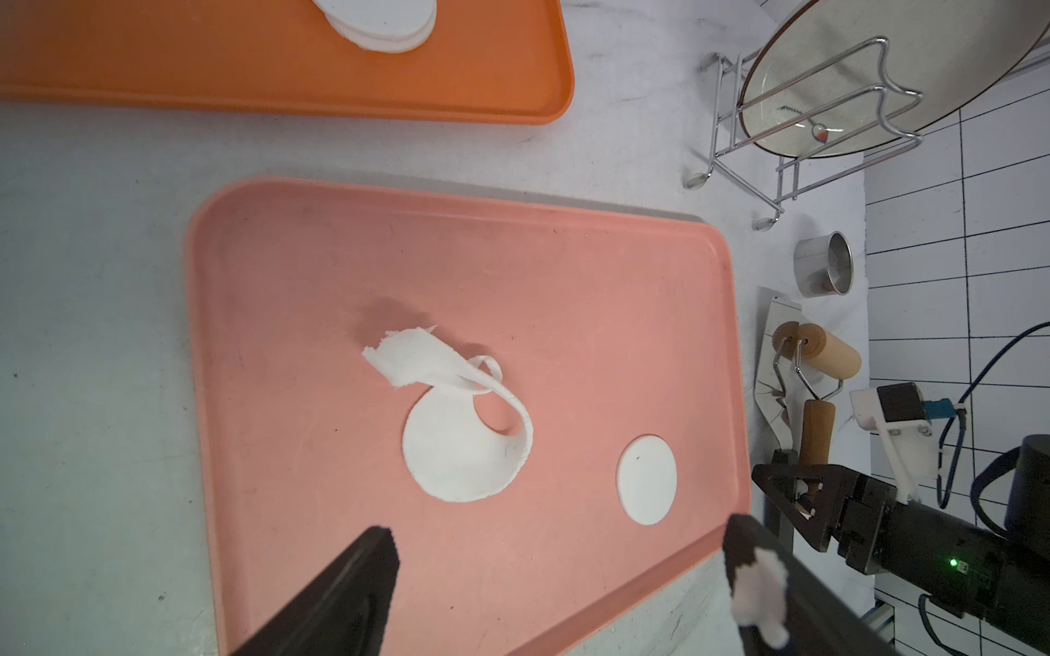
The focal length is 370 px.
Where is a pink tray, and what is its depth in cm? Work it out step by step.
Location: (569, 272)
Edges: (198, 417), (745, 417)
Span in pixels = 745 - 198 = 547 px
Physical span ≈ 39.9 cm
Depth = focal length * physical span / span in pixels = 370 * 39.9 / 547 = 27.0 cm
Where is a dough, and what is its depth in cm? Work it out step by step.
Location: (460, 455)
Edges: (424, 329), (489, 496)
Span in pixels = sqrt((489 - 424)^2 + (496 - 329)^2) = 179 px
Physical span ≈ 9.8 cm
Depth = focal length * physical span / span in pixels = 370 * 9.8 / 179 = 20.3 cm
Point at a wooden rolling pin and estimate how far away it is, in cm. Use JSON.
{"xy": [824, 351], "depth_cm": 38.8}
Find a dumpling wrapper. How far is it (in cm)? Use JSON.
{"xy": [646, 480], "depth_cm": 29.4}
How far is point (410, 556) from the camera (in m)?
0.201
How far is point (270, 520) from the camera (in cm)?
17.0
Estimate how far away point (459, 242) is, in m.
0.224
